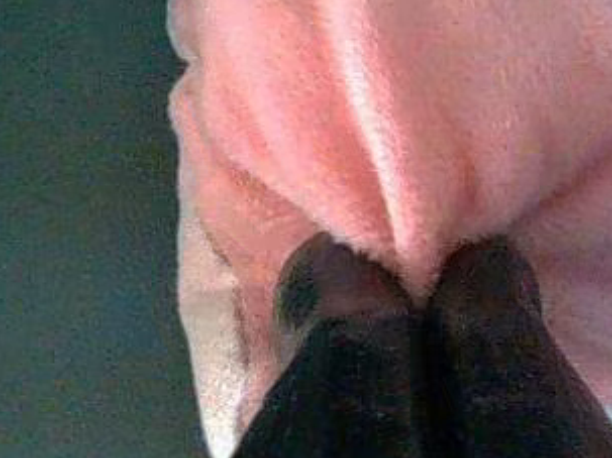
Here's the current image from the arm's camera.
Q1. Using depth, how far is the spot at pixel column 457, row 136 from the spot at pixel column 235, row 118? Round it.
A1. 3 centimetres

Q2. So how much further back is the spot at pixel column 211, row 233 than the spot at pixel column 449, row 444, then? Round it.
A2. Around 5 centimetres, I think.

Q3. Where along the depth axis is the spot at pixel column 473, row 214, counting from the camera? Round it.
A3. 9 centimetres or so.

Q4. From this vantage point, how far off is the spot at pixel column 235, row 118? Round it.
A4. Depth: 10 centimetres.

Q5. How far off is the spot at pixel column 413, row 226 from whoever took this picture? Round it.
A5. Somewhere near 8 centimetres.

